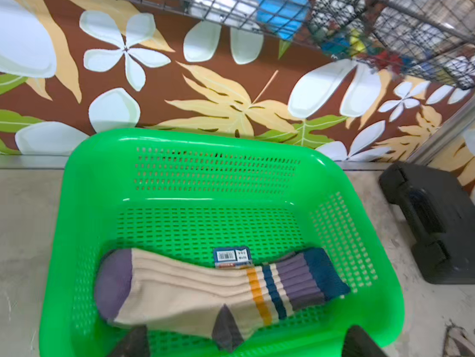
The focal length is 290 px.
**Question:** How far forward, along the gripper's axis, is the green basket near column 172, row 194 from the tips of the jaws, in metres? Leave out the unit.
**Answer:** 0.298

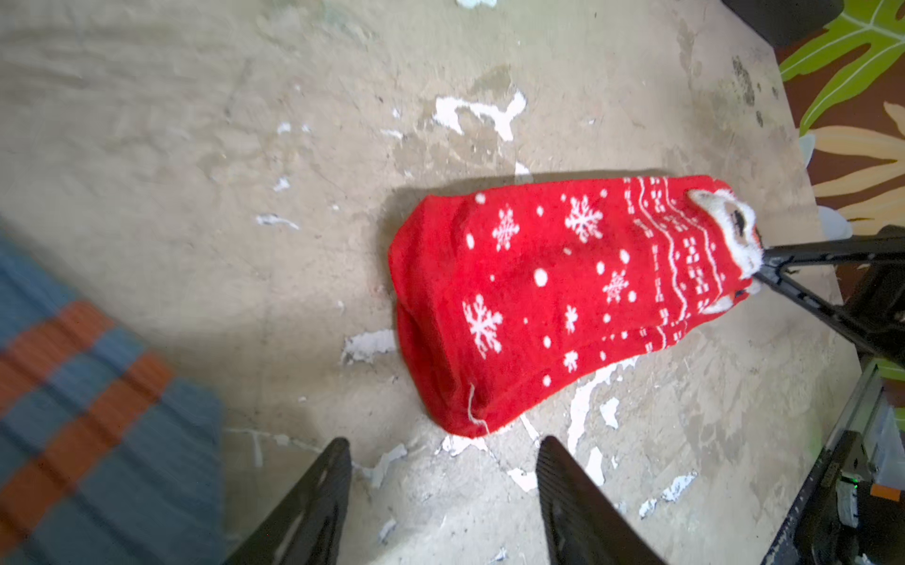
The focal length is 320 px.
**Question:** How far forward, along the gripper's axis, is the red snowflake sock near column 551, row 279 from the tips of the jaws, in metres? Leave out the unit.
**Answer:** 0.062

